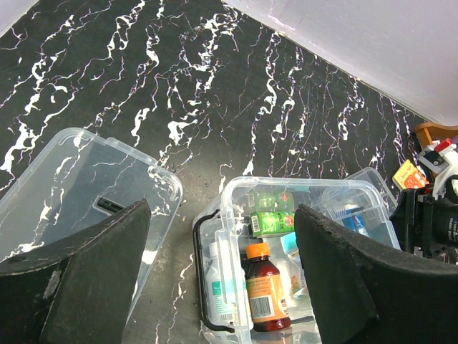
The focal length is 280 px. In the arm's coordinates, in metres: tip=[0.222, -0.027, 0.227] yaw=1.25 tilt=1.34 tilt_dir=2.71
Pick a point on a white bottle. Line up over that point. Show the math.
White bottle: at (223, 313)
Going straight down, the gripper lands at: (151, 262)
Error right in the image: about 0.073 m
Error up in the image: about -0.053 m
Image right, in the arm's axes = (cos(yaw), sin(yaw)) = (cos(1.25), sin(1.25)) = (0.315, 0.949)
Image up, in the arm's axes = (-sin(yaw), cos(yaw)) = (-0.949, 0.315)
Move = error right * image right + error up * image up = 0.073 * (0.315, 0.949) + (-0.053) * (-0.949, 0.315) = (0.073, 0.053) m
Goal = tip + move = (0.222, -0.027) + (0.073, 0.053) = (0.295, 0.026) m
Distance to move = sqrt(0.073^2 + 0.053^2) = 0.090 m
Lined up before moving (within 0.02 m)? 0.090 >= 0.02, so no
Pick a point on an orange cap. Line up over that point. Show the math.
Orange cap: at (256, 250)
Going straight down, the gripper lands at: (151, 262)
Error right in the image: about 0.122 m
Error up in the image: about 0.019 m
Image right, in the arm's axes = (cos(yaw), sin(yaw)) = (cos(1.25), sin(1.25)) = (0.315, 0.949)
Image up, in the arm's axes = (-sin(yaw), cos(yaw)) = (-0.949, 0.315)
Move = error right * image right + error up * image up = 0.122 * (0.315, 0.949) + 0.019 * (-0.949, 0.315) = (0.020, 0.122) m
Goal = tip + move = (0.222, -0.027) + (0.020, 0.122) = (0.242, 0.095) m
Distance to move = sqrt(0.020^2 + 0.122^2) = 0.124 m
Lined up before moving (within 0.02 m)? 0.124 >= 0.02, so no
